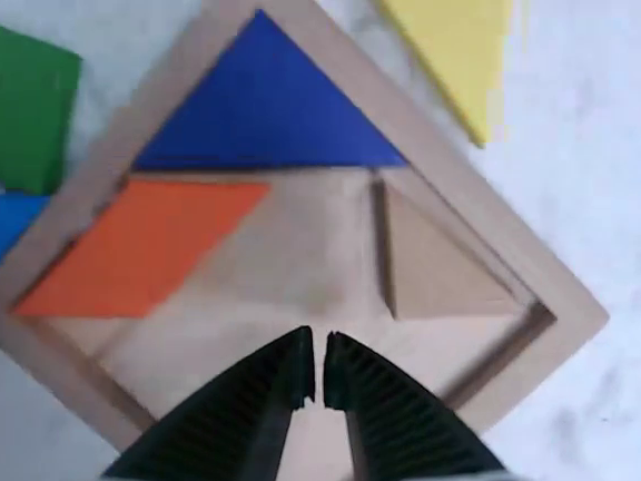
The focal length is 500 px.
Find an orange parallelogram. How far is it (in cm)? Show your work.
Pixel: (141, 245)
Opposite edges: (104, 210), (180, 284)
Apparent size = √((180 − 104)² + (284 − 210)²) = 106 px
Actual size ≈ 2.6 cm
Depth = focal length × actual size ÷ apparent size = 500 × 2.6 ÷ 106 = 12.3 cm
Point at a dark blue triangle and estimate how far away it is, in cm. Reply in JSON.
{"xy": [265, 110], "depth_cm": 12.1}
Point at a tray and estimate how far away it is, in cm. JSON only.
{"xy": [491, 222], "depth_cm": 12.6}
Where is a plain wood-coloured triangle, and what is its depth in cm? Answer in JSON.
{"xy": [436, 268], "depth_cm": 13.1}
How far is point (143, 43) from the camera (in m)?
0.13
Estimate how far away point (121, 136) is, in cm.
12.4
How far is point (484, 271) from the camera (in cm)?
13.1
